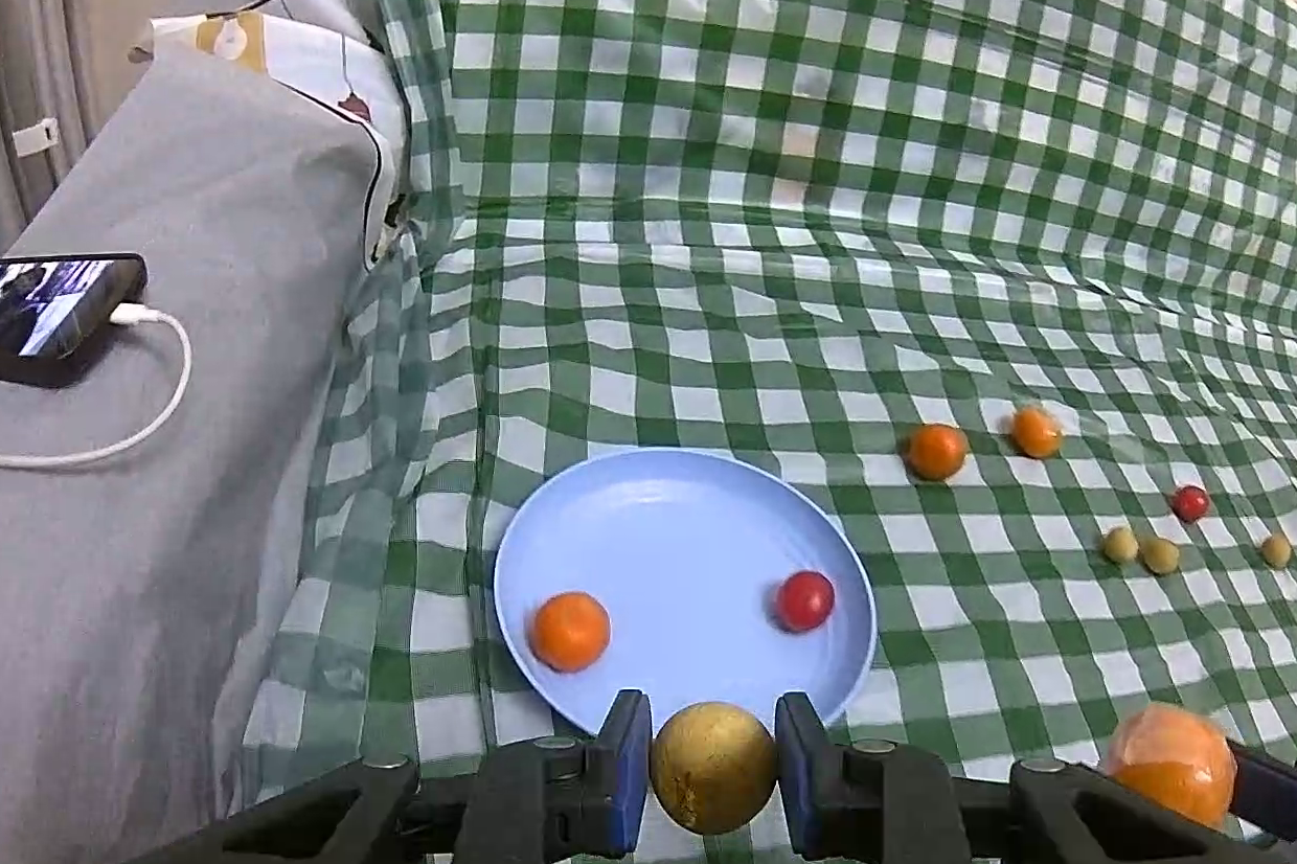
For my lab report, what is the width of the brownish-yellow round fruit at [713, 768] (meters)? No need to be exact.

0.02m

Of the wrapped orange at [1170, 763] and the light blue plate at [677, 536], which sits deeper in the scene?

The light blue plate

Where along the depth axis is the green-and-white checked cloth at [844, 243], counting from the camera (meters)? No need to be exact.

0.68m

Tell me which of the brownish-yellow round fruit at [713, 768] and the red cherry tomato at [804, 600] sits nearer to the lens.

The brownish-yellow round fruit

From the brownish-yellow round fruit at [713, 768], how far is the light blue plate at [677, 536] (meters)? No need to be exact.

0.31m

